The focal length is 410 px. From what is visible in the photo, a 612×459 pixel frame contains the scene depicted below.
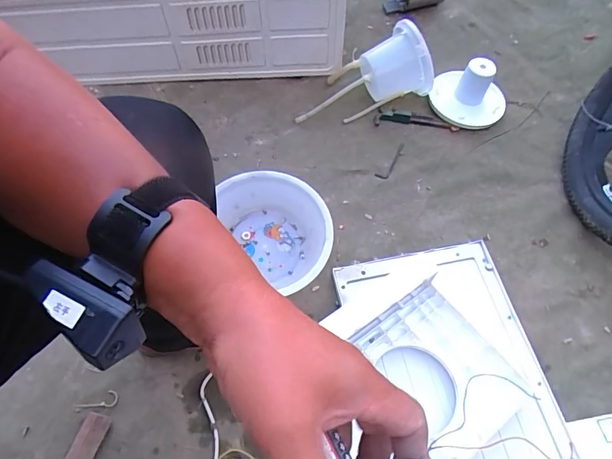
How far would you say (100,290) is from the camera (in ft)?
0.726

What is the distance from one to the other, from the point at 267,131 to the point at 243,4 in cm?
27.1

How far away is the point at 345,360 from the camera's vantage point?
0.213m

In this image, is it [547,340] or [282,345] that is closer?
[282,345]

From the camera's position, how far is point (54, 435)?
641 millimetres

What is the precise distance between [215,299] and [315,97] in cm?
88.9

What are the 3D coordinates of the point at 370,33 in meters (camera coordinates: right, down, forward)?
(0.174, -0.533, 1.106)

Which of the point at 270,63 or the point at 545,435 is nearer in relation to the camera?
the point at 545,435

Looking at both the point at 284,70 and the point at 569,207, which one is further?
the point at 284,70

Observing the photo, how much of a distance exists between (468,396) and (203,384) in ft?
1.392

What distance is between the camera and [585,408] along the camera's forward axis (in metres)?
0.663

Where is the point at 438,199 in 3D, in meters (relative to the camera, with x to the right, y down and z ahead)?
(0.274, -0.062, 0.840)

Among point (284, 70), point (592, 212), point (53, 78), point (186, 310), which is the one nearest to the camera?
point (186, 310)

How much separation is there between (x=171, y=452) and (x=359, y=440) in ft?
1.627

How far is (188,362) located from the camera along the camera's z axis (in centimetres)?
69.3

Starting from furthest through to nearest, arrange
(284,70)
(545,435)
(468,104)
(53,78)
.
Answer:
(284,70) → (468,104) → (545,435) → (53,78)

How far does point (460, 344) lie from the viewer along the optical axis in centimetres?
67.5

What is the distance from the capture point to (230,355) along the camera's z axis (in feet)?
0.658

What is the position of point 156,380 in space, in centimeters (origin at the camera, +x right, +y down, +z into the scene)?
(-25.1, 25.4, 68.1)

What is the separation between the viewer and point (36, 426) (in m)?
0.643

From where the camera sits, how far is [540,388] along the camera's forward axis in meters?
0.643

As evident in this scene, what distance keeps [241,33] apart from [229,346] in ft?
2.959

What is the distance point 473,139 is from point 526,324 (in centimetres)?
41.6
